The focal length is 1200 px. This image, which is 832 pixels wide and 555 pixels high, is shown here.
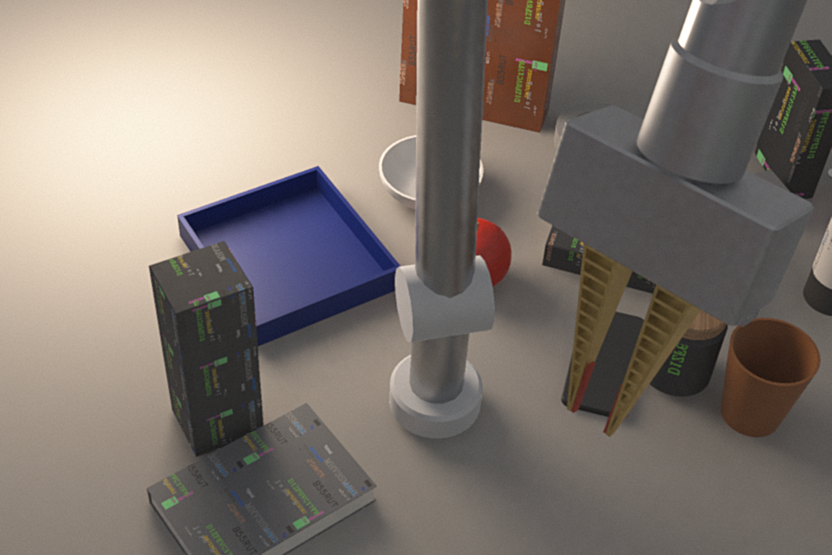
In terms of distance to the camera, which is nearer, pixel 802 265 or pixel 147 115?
pixel 802 265

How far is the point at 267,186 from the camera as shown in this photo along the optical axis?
1417mm

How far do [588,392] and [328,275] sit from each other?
1.059 ft

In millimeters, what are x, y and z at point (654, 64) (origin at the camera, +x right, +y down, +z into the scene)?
(334, -298, 1681)

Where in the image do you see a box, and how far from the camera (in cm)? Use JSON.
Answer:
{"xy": [209, 345], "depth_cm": 108.3}

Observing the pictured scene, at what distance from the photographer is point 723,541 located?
1.143 meters

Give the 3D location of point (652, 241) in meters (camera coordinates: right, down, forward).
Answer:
(0.131, -0.020, 0.665)

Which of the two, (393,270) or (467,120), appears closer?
(467,120)

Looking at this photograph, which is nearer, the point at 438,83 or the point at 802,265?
the point at 438,83

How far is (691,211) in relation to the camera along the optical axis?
64.5cm

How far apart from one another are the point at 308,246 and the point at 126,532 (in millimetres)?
411

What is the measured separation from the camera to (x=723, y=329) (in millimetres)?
1209

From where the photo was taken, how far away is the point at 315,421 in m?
1.190

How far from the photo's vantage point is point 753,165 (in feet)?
5.042

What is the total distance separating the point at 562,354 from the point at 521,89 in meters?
0.393

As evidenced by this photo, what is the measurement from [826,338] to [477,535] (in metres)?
0.477

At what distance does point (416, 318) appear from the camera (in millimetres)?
1091

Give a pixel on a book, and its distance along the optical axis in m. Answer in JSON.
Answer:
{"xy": [263, 490], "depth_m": 1.131}

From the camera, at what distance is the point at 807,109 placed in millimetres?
1406
